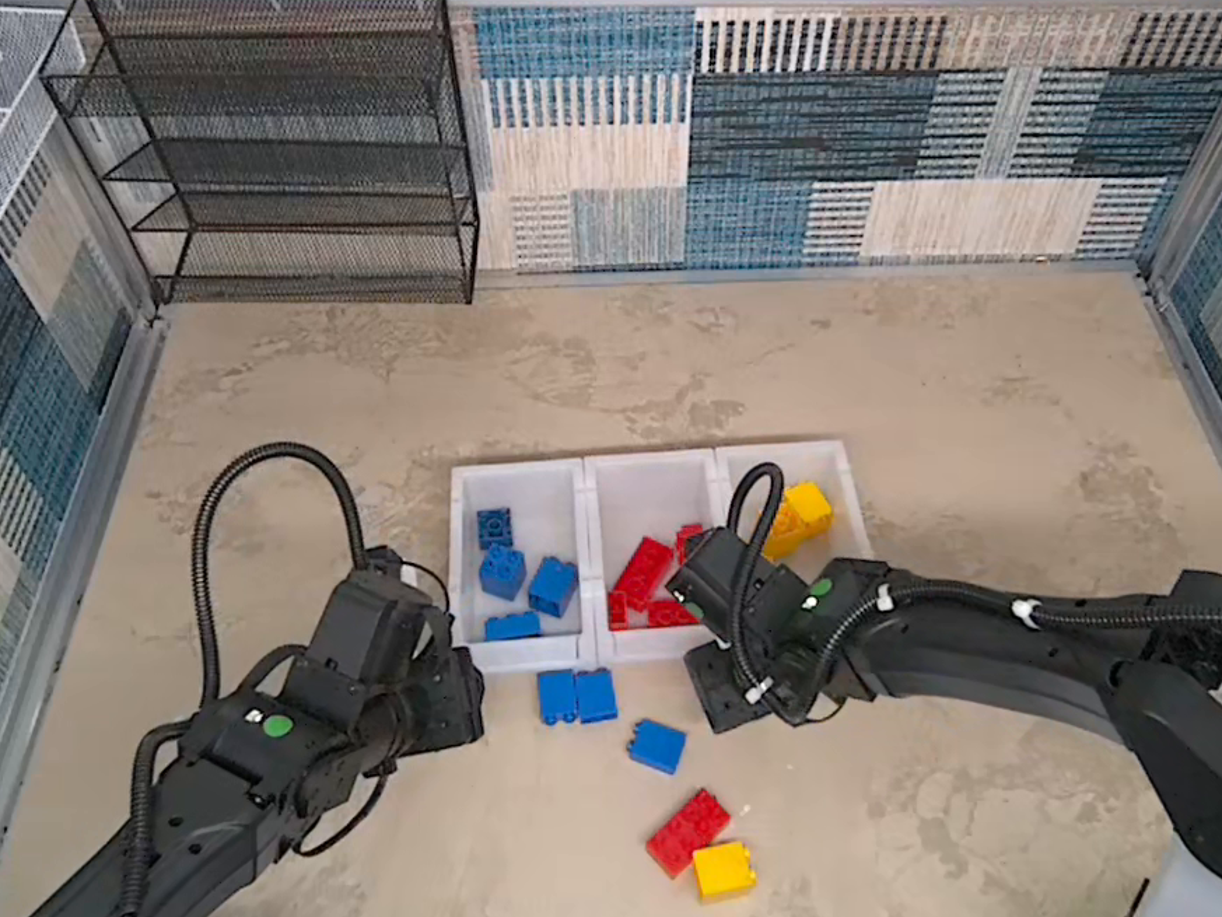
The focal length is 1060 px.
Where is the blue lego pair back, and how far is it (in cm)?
(584, 697), 90.3 cm
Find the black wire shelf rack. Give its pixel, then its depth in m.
(258, 143), 1.114 m
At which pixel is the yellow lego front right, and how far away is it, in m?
(725, 868), 0.806 m
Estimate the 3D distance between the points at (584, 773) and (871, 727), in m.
0.244
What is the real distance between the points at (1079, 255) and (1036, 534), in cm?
41.5
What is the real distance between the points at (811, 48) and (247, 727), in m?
0.801
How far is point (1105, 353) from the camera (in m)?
1.163
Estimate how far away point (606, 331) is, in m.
1.185
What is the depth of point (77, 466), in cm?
112.9
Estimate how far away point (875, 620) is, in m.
0.619
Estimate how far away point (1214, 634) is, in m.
0.521
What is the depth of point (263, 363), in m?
1.160
